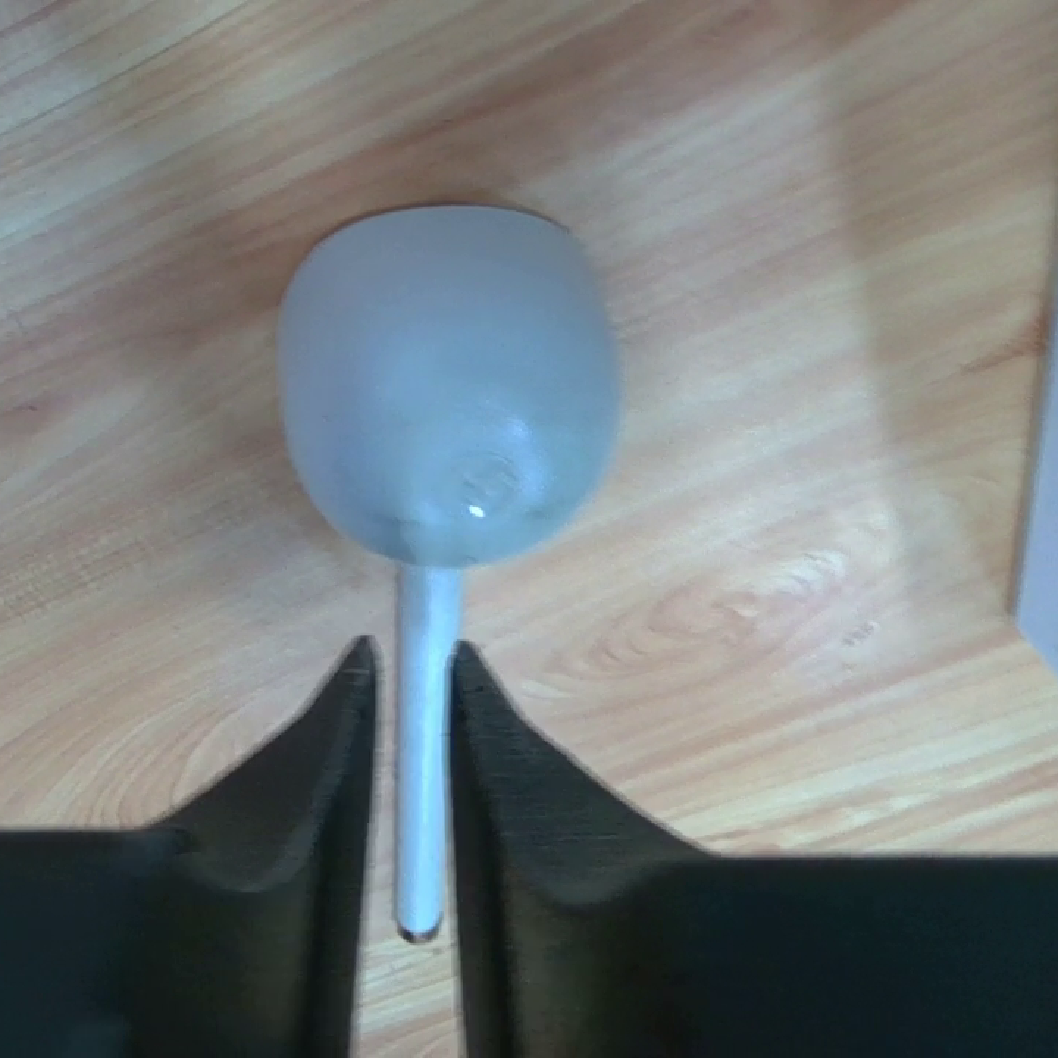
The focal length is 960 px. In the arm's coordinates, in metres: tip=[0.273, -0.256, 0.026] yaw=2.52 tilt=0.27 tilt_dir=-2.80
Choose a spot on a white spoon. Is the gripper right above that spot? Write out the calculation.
White spoon: pixel (447, 387)
Where the gripper would land: (413, 659)
Gap right in the image ≈ 0.002 m
Gap up in the image ≈ 0.054 m
Image right, in the arm's axes = (cos(yaw), sin(yaw)) = (cos(2.52), sin(2.52)) = (-0.813, 0.582)
Image up, in the arm's axes = (-sin(yaw), cos(yaw)) = (-0.582, -0.813)
Move = gap right * image right + gap up * image up = 0.002 * (-0.813, 0.582) + 0.054 * (-0.582, -0.813) = (-0.033, -0.043) m
Goal = tip + move = (0.273, -0.256) + (-0.033, -0.043) = (0.240, -0.299) m
Length of the move = sqrt((-0.033)^2 + (-0.043)^2) = 0.054 m
Lined up (within 0.02 m)? 0.054 >= 0.02, so no
